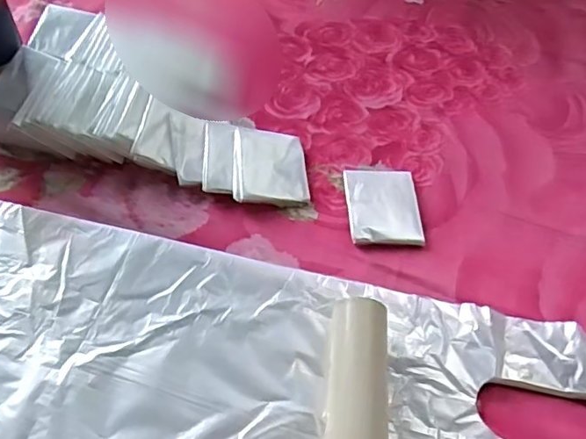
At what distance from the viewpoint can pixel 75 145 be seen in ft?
1.61

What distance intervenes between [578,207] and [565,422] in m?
0.21

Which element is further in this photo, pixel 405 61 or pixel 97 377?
pixel 405 61

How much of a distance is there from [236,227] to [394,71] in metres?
0.28

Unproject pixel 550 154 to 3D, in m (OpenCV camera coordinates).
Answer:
(0.255, -0.064, 0.542)

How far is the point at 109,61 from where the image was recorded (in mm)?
535

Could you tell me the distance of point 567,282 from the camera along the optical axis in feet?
1.47

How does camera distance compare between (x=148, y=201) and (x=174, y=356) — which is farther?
(x=148, y=201)

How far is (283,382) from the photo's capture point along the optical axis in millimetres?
379

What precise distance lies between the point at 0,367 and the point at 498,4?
69.0 cm

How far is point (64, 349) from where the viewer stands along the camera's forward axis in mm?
386

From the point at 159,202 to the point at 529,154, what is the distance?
36.1 centimetres

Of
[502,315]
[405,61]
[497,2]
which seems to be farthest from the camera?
[497,2]

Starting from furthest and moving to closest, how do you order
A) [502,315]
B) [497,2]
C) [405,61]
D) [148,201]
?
[497,2] → [405,61] → [148,201] → [502,315]

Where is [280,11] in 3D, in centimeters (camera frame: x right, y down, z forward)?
(-1.5, -25.8, 67.2)

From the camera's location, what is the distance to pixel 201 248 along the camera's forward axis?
1.461 ft

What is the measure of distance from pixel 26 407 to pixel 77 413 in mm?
35

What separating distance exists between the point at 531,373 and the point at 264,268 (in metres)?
0.21

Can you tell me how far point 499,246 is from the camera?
0.47m

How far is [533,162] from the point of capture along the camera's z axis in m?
0.53

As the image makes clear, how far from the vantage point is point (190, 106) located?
53.2 centimetres

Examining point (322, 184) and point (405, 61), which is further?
point (405, 61)

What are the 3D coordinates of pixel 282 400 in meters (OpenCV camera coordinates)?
(-0.007, 0.125, 0.371)
